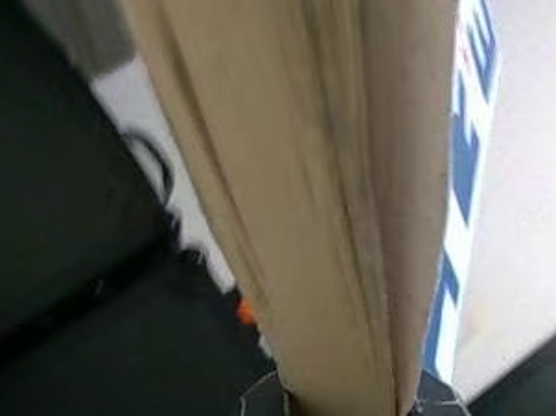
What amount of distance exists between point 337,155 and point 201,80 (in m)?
0.01

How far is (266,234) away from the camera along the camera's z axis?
71mm

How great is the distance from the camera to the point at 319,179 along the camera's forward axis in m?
0.07

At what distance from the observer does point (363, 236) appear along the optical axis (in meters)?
0.07

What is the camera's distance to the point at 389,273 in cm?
7.2

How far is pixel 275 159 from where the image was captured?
2.64 inches

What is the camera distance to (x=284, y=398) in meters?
0.08

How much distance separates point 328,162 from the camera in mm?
66

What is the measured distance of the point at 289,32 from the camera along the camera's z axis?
0.06 metres

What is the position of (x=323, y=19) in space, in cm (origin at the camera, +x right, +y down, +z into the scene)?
(0.4, -1.5, 6.2)

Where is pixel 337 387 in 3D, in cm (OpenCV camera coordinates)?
(0.7, 2.1, 8.4)

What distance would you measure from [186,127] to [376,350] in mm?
31

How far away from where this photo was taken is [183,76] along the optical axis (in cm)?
6.6

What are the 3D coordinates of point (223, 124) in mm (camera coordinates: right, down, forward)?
(-5, -7, 67)

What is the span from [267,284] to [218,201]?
0.01 meters
